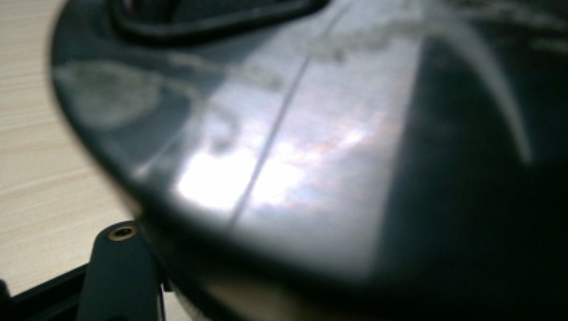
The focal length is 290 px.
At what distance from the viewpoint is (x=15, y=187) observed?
181mm

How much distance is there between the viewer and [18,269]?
0.147m

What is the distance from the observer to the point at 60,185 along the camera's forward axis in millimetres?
184

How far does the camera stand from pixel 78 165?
0.196 meters

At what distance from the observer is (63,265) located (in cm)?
14.8

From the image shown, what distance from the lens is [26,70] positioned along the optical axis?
0.905 ft

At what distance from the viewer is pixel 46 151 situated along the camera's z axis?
20.3 cm

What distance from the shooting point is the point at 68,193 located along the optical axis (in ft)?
0.592

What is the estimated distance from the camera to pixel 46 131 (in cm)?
21.7
